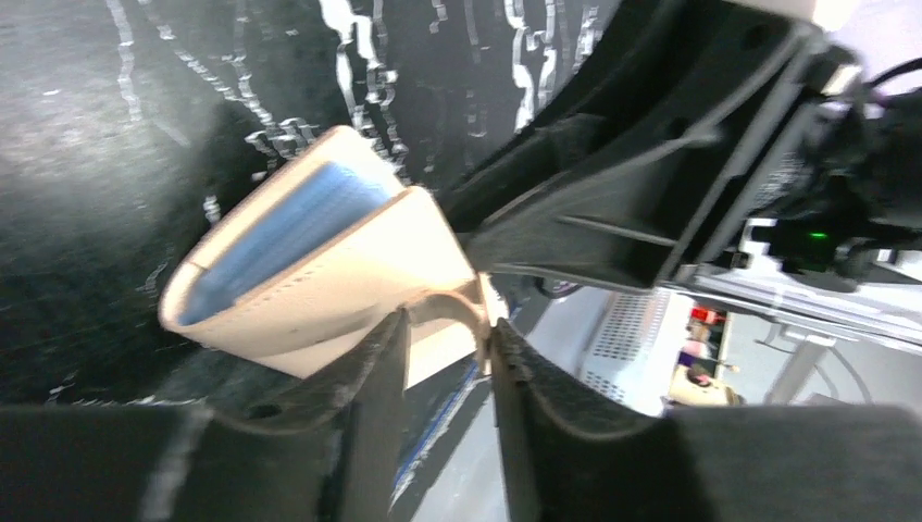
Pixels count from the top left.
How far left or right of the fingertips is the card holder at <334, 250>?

0.028m left

